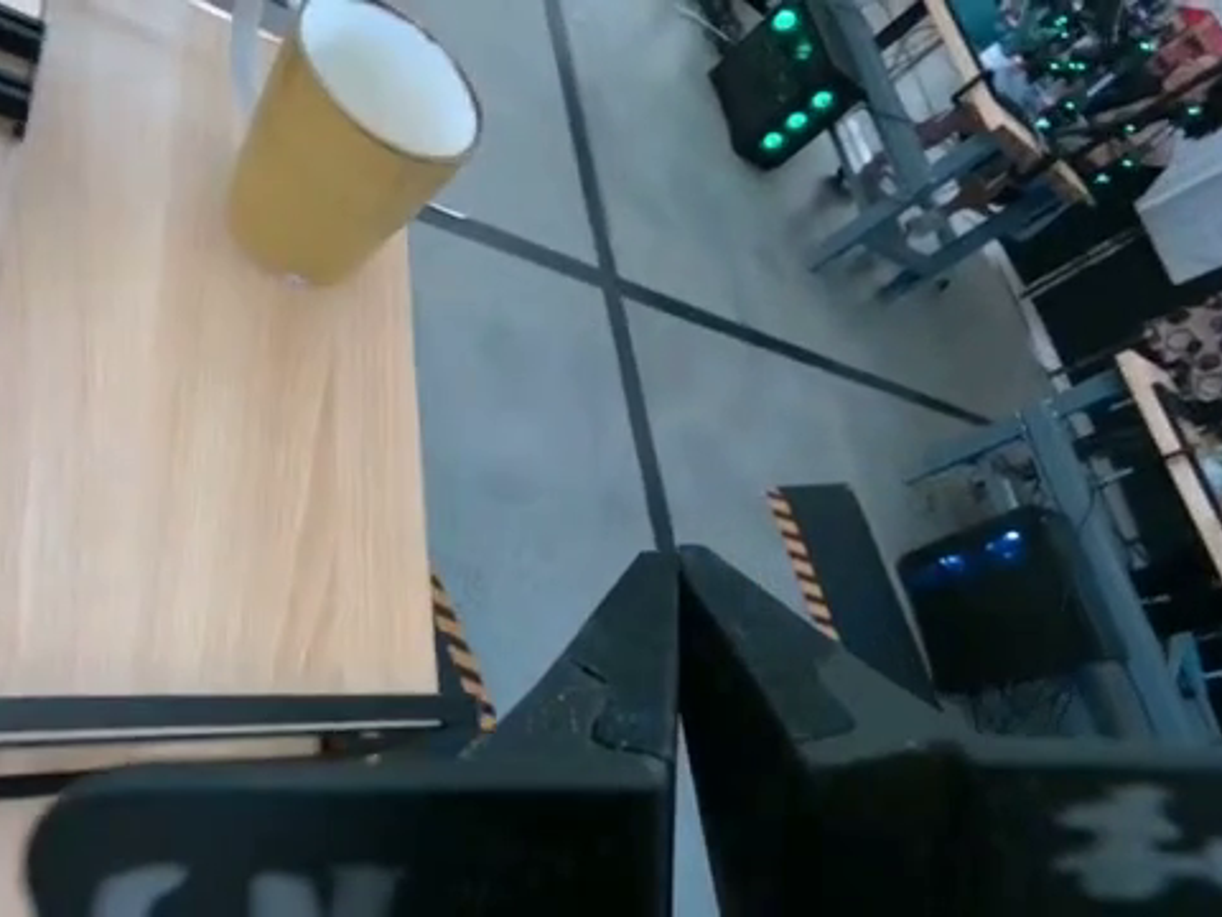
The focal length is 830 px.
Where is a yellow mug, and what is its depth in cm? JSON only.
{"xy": [365, 113], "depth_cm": 35.5}
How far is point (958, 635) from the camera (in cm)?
256.1
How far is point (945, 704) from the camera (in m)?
2.547
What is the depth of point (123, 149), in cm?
40.4
